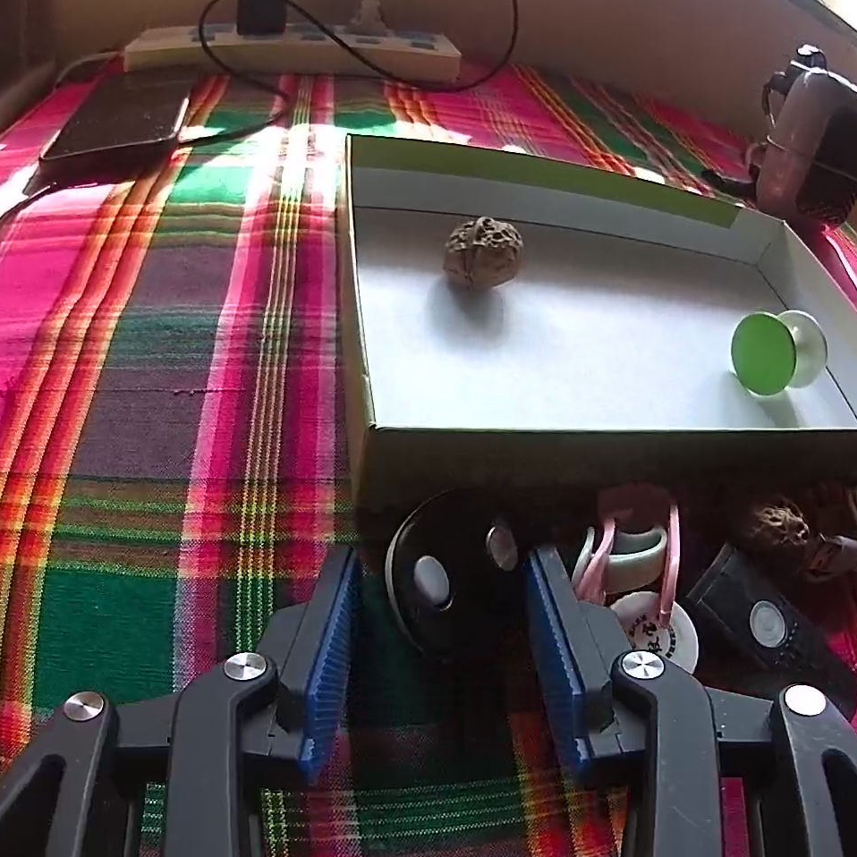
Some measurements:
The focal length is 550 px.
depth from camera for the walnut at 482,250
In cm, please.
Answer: 18.3
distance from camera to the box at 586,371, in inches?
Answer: 7.4
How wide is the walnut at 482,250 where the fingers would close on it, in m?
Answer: 0.027
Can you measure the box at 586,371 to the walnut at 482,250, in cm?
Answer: 5.5
